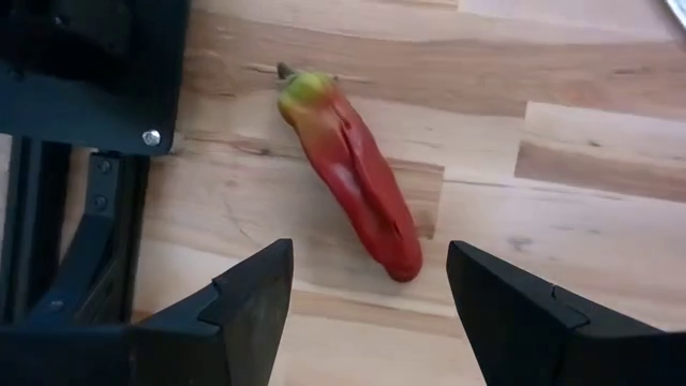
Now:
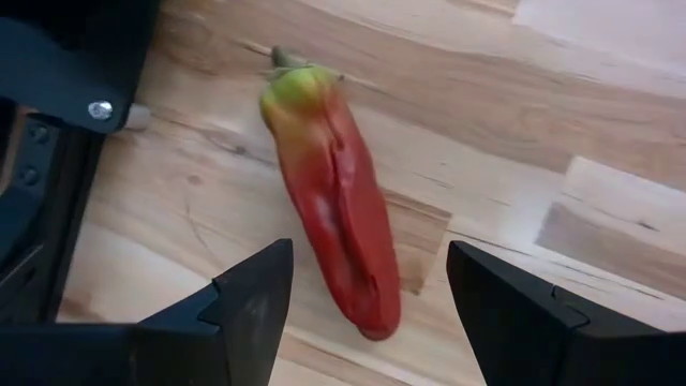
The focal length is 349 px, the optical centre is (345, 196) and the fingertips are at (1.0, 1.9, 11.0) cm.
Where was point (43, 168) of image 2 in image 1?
[110, 195]
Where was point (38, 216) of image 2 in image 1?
[111, 236]
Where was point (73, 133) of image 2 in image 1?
[127, 164]
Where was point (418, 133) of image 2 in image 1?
[404, 108]
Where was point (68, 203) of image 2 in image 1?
[128, 225]
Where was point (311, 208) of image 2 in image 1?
[335, 177]
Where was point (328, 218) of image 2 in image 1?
[350, 182]
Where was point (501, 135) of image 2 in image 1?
[468, 98]
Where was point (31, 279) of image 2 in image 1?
[110, 292]
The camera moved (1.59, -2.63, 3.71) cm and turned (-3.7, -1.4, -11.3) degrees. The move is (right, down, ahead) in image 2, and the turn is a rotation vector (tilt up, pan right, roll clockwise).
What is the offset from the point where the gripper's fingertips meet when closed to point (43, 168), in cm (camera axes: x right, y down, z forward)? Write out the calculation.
Same point in image 1: (110, 195)
Lens distortion: small
With the camera's turn undone = (110, 195) rotated by (3.7, 1.4, 11.3) degrees = (128, 128)
Shift in x = 128 - 43 = 85 px
Pixels from centre = 128 - 345 = -217 px
Depth = (focal length * move right - pixels from centre * move ahead) / shift = (349 * 1.59 - (-217) * 3.71) / 85 = (554.91 - (-805.07)) / 85 = 1359.98 / 85 = 16.0 cm
Right of the camera: about -14.1 cm
Down from the camera: about -1.3 cm
From the fingertips = (right, down, depth) - fingertips = (-14.1, -1.3, 16.0) - (1.0, 1.9, 11.0) = (-15.1, -3.2, 5.0) cm
Between the fingers? no
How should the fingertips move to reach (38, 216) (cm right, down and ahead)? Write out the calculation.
Same point in image 1: (111, 236)
Lens distortion: small
With the camera's turn undone = (111, 236) rotated by (3.7, 1.4, 11.3) degrees = (122, 168)
Shift in x = 122 - 38 = 84 px
Pixels from centre = 122 - 345 = -223 px
Depth = (focal length * move right - pixels from centre * move ahead) / shift = (349 * 1.59 - (-223) * 3.71) / 84 = (554.91 - (-827.33)) / 84 = 1382.24 / 84 = 16.5 cm
Right of the camera: about -14.8 cm
Down from the camera: about 1.0 cm
From the fingertips = (right, down, depth) - fingertips = (-14.8, 1.0, 16.5) - (1.0, 1.9, 11.0) = (-15.8, -0.9, 5.5) cm
Between the fingers? no
